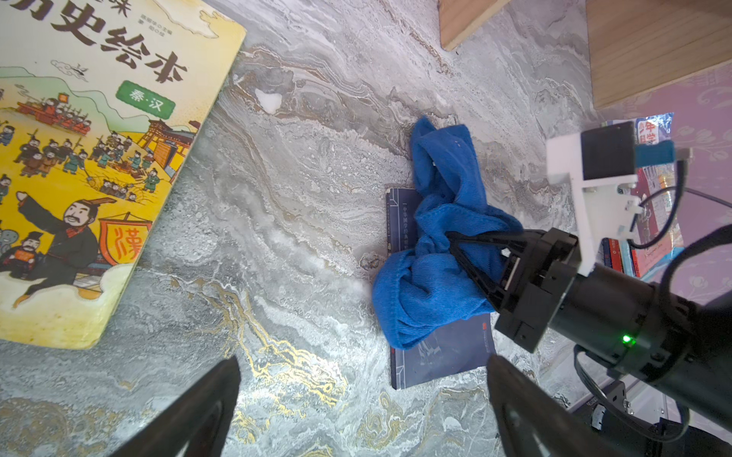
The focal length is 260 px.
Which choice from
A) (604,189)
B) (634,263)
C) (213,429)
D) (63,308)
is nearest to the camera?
(213,429)

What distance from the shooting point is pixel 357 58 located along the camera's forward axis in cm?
25.5

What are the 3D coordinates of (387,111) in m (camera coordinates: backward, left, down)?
(-0.268, -0.025, -0.111)

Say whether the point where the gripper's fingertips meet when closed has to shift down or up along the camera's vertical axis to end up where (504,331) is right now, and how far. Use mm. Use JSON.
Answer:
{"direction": "down", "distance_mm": 24}

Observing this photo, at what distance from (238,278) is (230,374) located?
11.9 centimetres

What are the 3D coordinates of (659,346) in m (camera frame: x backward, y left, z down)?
(-0.155, -0.180, 0.070)

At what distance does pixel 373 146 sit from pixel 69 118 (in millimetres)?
217

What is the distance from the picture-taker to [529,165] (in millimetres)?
380

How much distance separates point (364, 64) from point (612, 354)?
0.979 ft

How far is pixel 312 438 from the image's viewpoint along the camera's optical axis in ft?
0.709

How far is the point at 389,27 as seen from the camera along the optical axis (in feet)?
0.901

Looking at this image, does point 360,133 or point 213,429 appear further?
point 360,133

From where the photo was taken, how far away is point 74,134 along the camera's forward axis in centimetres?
15.9

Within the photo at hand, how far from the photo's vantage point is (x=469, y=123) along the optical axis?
1.067 ft

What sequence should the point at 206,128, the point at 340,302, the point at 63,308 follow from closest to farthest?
the point at 63,308 → the point at 206,128 → the point at 340,302

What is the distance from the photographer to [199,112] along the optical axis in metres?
0.189

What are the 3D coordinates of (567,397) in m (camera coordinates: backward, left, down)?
(-0.392, -0.312, 0.247)

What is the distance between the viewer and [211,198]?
192 mm

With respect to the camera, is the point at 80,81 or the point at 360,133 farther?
the point at 360,133

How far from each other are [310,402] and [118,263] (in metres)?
0.171

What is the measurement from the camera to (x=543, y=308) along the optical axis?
174 mm

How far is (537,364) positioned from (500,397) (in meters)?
0.366

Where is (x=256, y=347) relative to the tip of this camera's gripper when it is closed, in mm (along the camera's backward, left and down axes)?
(-105, 84, 40)

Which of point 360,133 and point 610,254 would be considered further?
point 610,254

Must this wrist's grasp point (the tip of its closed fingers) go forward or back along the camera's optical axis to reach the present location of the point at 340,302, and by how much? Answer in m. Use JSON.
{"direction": "forward", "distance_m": 0.138}

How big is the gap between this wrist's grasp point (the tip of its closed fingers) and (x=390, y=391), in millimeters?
190

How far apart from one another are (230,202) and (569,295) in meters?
0.255
